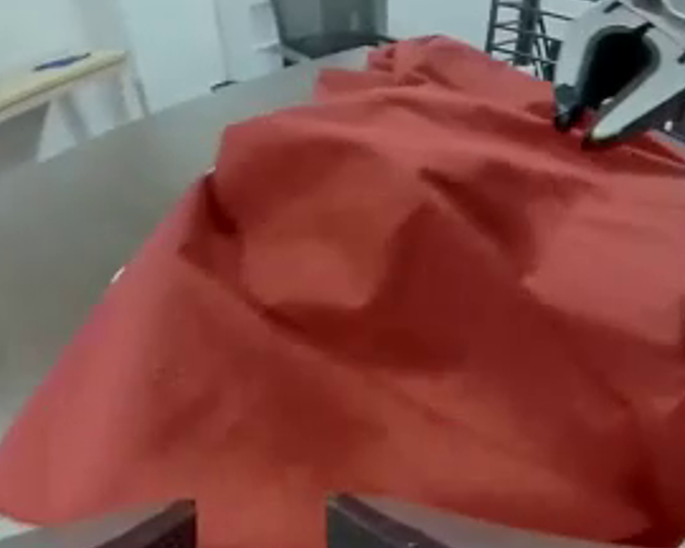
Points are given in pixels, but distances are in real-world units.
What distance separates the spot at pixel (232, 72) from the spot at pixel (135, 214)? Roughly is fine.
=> Approx. 263 cm
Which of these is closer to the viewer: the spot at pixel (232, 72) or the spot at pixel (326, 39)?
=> The spot at pixel (326, 39)
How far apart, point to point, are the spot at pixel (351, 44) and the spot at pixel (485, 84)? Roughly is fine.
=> Approx. 132 cm
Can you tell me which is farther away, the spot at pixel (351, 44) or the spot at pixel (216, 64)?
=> The spot at pixel (216, 64)
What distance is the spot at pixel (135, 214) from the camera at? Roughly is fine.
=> Approx. 39 cm
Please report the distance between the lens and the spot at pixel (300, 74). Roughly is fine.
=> Approx. 76 cm
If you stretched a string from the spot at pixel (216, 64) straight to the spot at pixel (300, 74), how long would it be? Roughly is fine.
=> Approx. 209 cm
